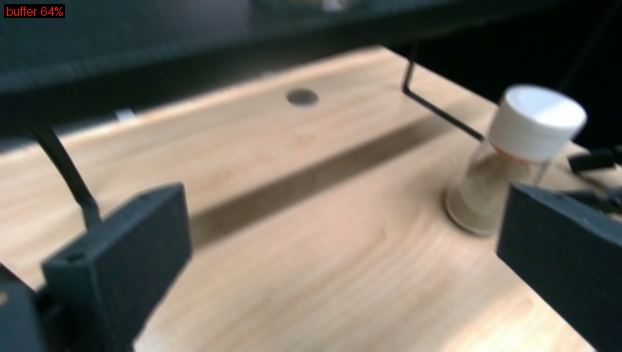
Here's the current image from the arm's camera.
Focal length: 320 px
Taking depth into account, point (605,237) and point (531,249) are 0.018 metres apart.
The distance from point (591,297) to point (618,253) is 0.012 metres.
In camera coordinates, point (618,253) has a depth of 0.061 metres.
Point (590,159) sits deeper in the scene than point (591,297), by 0.316 metres.
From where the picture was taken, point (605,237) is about 0.064 metres away.
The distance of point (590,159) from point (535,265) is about 0.419 metres.
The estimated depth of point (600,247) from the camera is 0.065 metres.
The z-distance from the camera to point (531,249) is 0.080 metres.
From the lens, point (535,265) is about 0.079 metres away.
